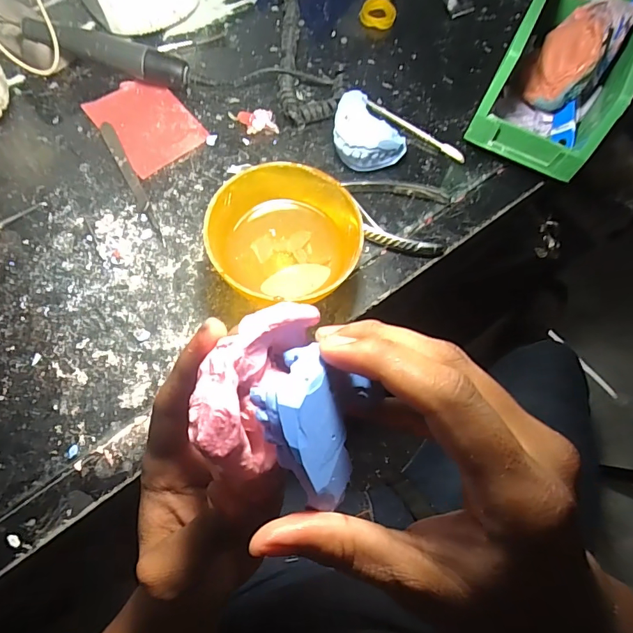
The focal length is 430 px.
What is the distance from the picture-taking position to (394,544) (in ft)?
0.53

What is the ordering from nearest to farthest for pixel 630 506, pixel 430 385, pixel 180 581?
1. pixel 430 385
2. pixel 180 581
3. pixel 630 506

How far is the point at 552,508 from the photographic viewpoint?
13.2 centimetres

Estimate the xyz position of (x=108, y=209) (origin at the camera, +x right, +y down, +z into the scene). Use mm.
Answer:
(-182, -93, 380)

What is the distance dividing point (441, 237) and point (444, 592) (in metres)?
0.30

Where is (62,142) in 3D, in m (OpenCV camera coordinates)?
(-0.233, -0.158, 0.402)

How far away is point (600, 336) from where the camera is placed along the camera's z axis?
1.18 m

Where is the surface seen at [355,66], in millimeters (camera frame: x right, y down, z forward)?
(38, -249, 451)

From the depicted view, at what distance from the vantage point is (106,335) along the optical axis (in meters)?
0.34

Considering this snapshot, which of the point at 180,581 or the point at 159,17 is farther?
the point at 159,17

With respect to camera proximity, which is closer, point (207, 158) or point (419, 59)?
point (207, 158)

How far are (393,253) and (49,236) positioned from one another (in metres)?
0.29

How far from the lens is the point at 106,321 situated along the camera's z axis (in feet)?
1.13

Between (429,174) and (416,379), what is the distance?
0.32 metres

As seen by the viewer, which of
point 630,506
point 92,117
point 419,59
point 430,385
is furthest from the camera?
point 630,506

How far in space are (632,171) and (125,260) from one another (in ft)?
2.00

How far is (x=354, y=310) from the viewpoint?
361mm

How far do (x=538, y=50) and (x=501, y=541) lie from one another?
17.66 inches

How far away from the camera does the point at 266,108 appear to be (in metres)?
0.42

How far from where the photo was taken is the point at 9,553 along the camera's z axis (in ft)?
0.94

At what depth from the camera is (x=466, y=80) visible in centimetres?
45.4

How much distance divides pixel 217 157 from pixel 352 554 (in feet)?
1.17

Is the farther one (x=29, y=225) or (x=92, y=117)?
(x=92, y=117)
